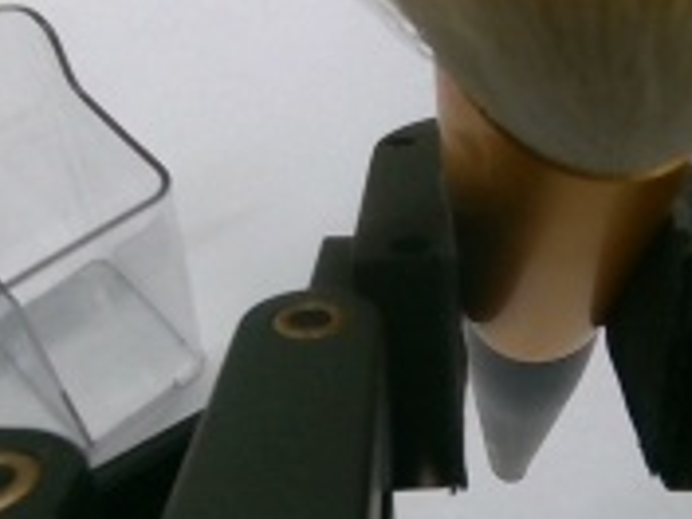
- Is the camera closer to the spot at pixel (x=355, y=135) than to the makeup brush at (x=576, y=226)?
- no
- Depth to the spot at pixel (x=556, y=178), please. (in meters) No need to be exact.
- ~0.08 m
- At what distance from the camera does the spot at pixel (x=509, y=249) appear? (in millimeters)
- ~93 mm
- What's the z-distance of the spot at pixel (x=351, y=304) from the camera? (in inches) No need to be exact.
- ~3 in
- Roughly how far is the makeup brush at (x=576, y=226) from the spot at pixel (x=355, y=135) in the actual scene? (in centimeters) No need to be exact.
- ~26 cm
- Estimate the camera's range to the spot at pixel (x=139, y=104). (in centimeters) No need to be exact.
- ~34 cm
